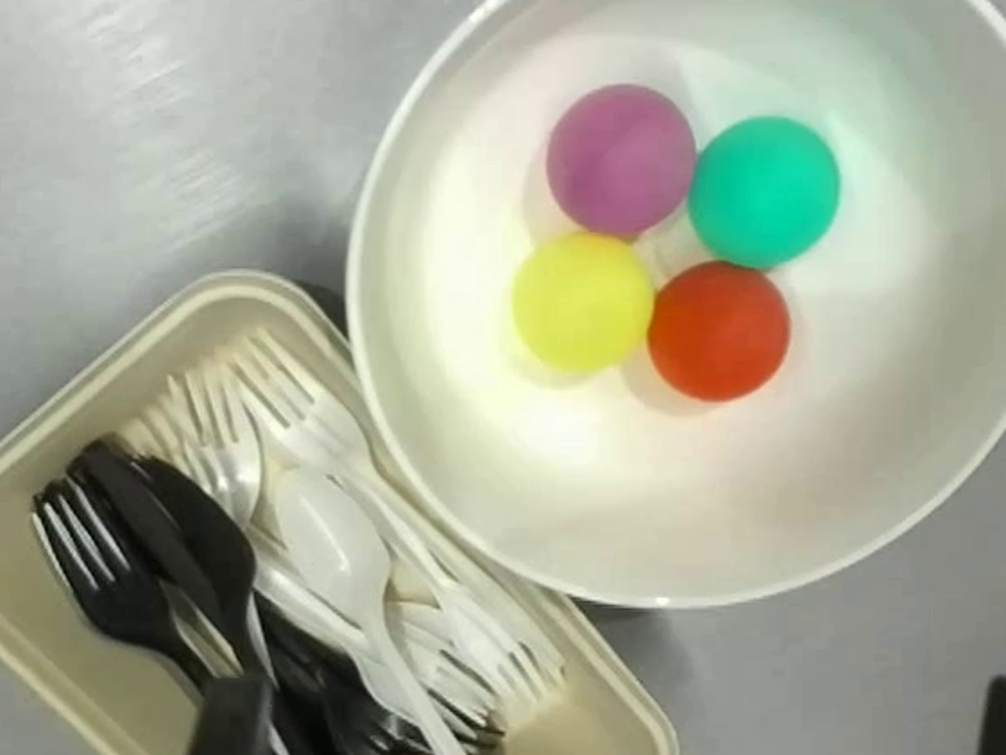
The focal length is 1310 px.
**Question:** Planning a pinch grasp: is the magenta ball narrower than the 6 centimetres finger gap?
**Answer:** Yes

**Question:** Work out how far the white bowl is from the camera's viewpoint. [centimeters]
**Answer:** 33.6 centimetres

